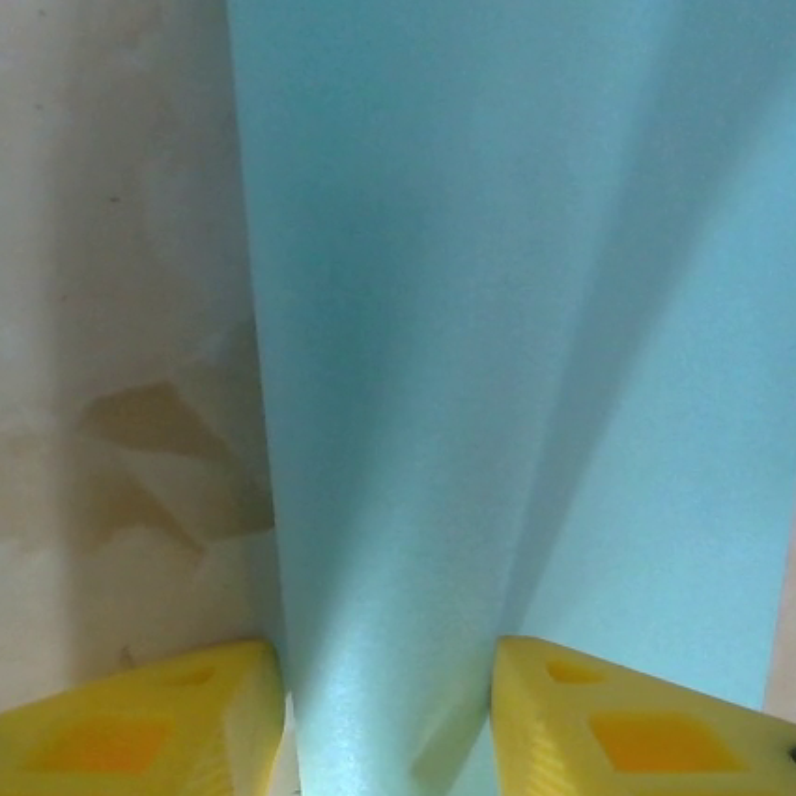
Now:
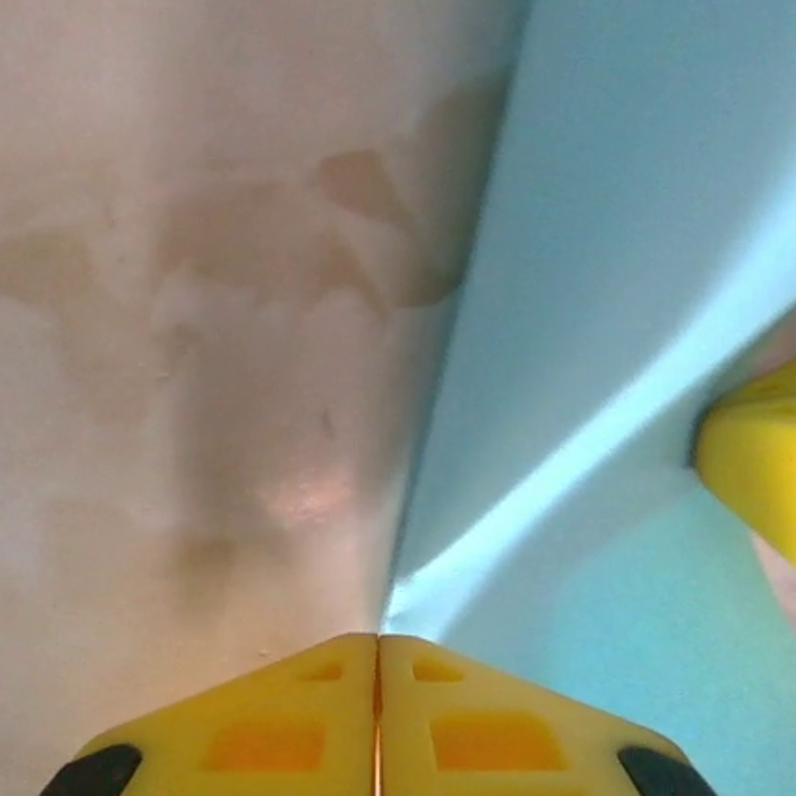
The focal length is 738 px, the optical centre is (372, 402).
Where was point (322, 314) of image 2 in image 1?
[110, 554]
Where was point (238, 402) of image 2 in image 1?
[9, 647]
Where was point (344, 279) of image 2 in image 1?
[136, 517]
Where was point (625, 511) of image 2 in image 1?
hidden
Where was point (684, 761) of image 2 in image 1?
on the gripper
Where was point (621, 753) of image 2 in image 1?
on the gripper
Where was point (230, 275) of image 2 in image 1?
out of view
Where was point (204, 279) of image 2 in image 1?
out of view
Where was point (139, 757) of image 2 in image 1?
on the gripper
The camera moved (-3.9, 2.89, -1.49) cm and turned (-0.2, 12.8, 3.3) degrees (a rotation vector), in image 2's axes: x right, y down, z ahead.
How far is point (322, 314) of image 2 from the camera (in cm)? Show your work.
In image 1: (110, 554)
Lens distortion: small
With the camera's turn undone = (110, 554) rotated by (0.2, -12.8, -3.3) degrees = (-84, 590)
Shift in x = -84 - 322 = -406 px
Pixels from centre = -84 - 372 = -456 px
Depth = (focal length × move right - pixels from centre × move ahead) / shift = (738 × (-3.9) - (-456) × (-1.49)) / (-406) = (-2878.2 - 679.44) / (-406) = -3557.64 / (-406) = 8.8 cm
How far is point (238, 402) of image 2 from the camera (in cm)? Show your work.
In image 1: (9, 647)
Lens distortion: small
With the camera's turn undone = (9, 647) rotated by (0.2, -12.8, -3.3) degrees = (-206, 710)
Shift in x = -206 - 238 = -444 px
Pixels from centre = -206 - 372 = -578 px
Depth = (focal length × move right - pixels from centre × move ahead) / shift = (738 × (-3.9) - (-578) × (-1.49)) / (-444) = (-2878.2 - 861.22) / (-444) = -3739.42 / (-444) = 8.4 cm
